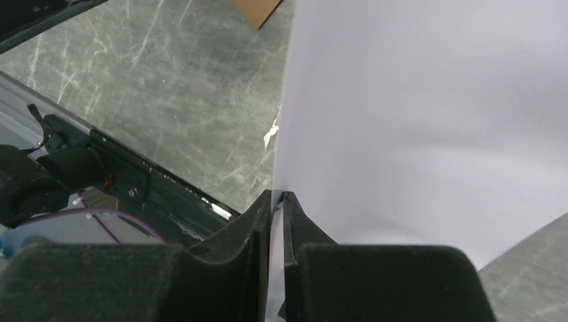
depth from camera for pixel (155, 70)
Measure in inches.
14 in
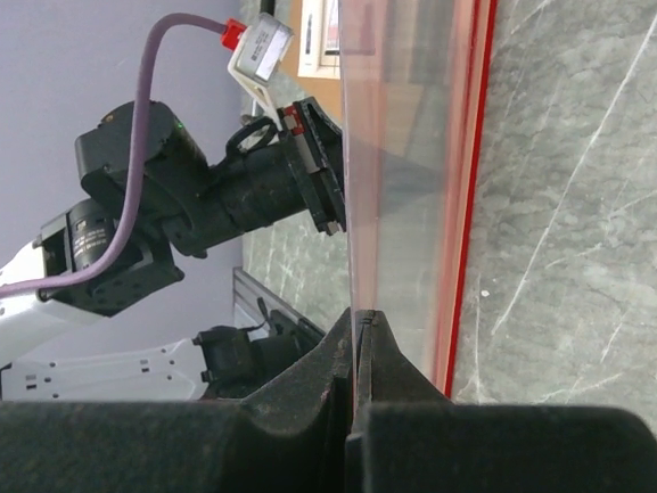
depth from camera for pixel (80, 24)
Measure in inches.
30 in
